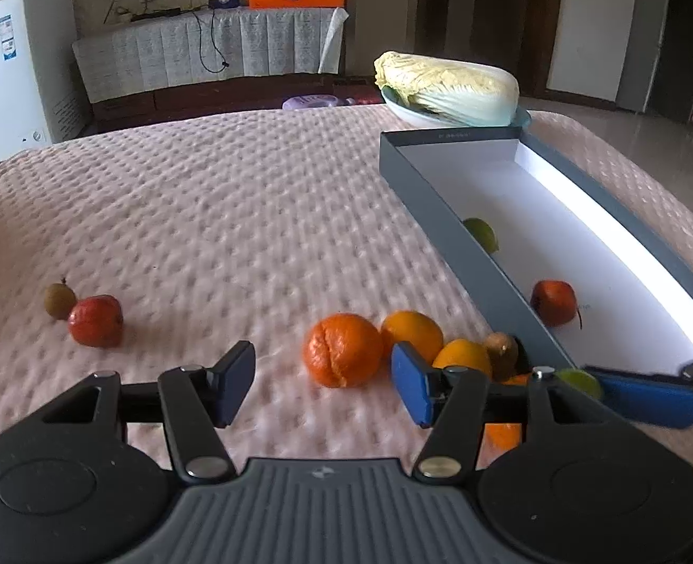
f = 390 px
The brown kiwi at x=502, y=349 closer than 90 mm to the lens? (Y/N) N
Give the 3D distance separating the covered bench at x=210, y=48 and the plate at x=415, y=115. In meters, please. It comes to 1.405 m.
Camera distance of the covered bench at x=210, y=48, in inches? It's roughly 54.3 in from the lens.
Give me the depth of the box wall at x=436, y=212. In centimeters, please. I'd estimate 27.5 cm.
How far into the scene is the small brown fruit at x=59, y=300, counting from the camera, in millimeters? About 210 mm from the camera.
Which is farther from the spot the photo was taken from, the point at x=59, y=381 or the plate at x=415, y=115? I'd go with the plate at x=415, y=115.
